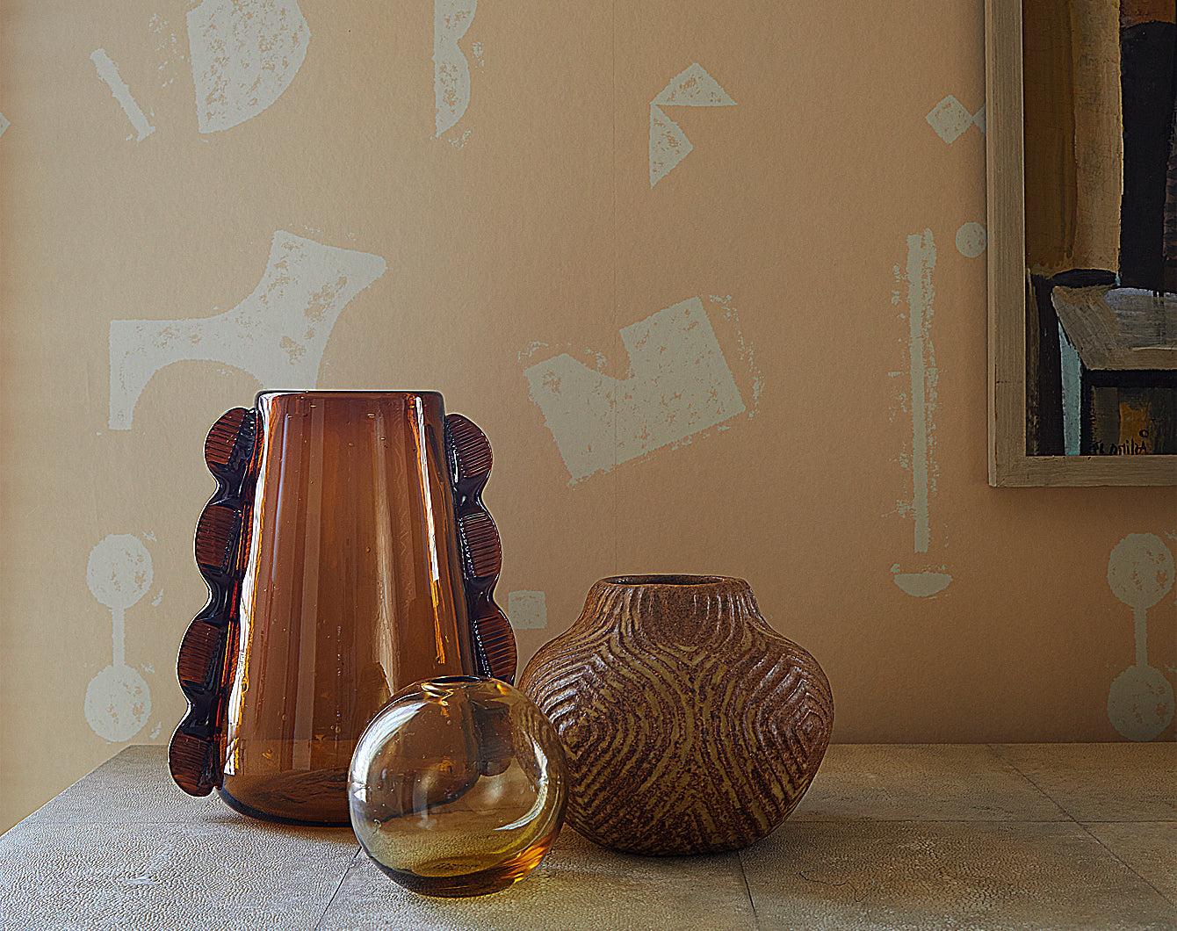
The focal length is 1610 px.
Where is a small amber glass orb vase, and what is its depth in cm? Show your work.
Pixel: (457, 786)
Edge pixels: (407, 888), (509, 685)
Apparent span = sqrt((509 - 407)**2 + (888 - 685)**2) = 227 px
Actual span ~ 14.4 cm
Depth = focal length * actual span / apparent span = 1610 * 14.4 / 227 = 102.1 cm
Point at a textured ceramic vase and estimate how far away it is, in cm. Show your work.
Pixel: (682, 715)
Edge pixels: (571, 627), (792, 806)
Apparent span = sqrt((792 - 571)**2 + (806 - 627)**2) = 284 px
Actual span ~ 19.1 cm
Depth = focal length * actual span / apparent span = 1610 * 19.1 / 284 = 108.3 cm
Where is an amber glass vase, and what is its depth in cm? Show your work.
Pixel: (329, 590)
Edge pixels: (245, 812), (407, 392)
Apparent span = sqrt((407 - 245)**2 + (812 - 392)**2) = 450 px
Actual span ~ 33.0 cm
Depth = focal length * actual span / apparent span = 1610 * 33.0 / 450 = 118.1 cm
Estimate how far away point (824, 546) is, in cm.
141.6
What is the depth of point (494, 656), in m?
1.217
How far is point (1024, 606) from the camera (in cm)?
141.6
